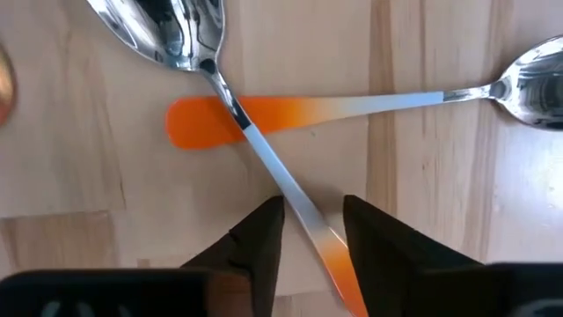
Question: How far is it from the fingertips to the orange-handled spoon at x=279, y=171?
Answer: 2.1 centimetres.

